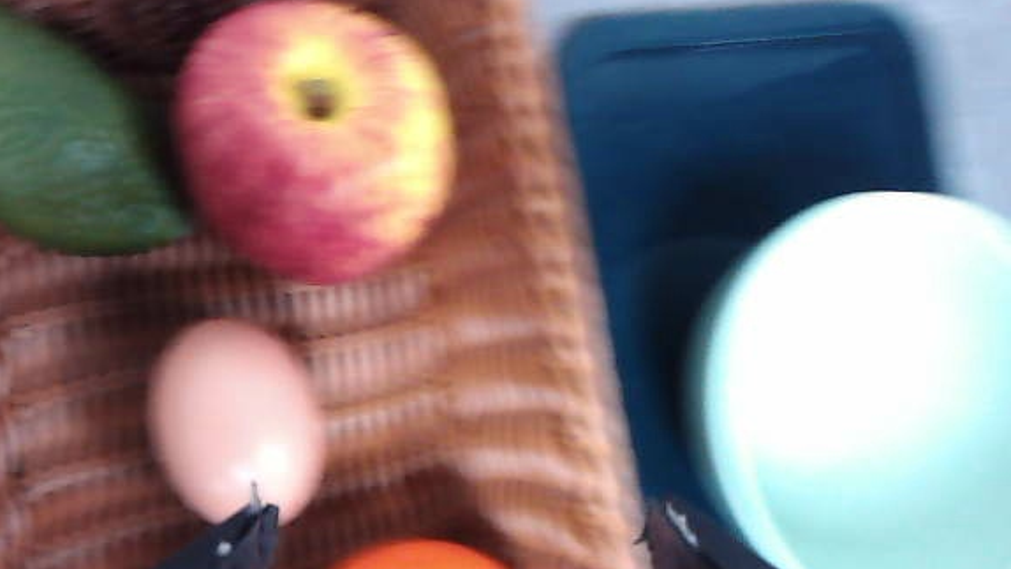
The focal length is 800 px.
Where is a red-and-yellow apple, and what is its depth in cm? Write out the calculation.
Pixel: (312, 118)
Edges: (285, 0), (348, 277)
Size in the image = √((348 - 285)² + (277 - 0)²) = 284 px
Real size ≈ 7.1 cm
Depth = focal length · real size / size in the image = 800 · 7.1 / 284 = 20.0 cm
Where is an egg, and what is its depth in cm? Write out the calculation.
Pixel: (233, 418)
Edges: (148, 421), (323, 421)
Size in the image = 323 - 148 = 175 px
Real size ≈ 4.7 cm
Depth = focal length · real size / size in the image = 800 · 4.7 / 175 = 21.5 cm
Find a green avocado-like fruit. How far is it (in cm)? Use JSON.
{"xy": [2, 111], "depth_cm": 18.8}
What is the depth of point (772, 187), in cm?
31.0
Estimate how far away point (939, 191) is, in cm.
32.6
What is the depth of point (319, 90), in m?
0.195
